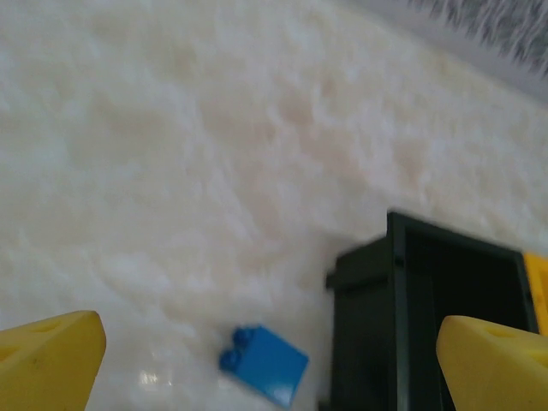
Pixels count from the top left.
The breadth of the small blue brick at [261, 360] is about 32 mm.
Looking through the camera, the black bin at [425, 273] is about 290 mm away.
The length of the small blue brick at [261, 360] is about 47 mm.
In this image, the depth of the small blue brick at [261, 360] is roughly 196 mm.
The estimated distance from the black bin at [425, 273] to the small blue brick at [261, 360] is 171 mm.
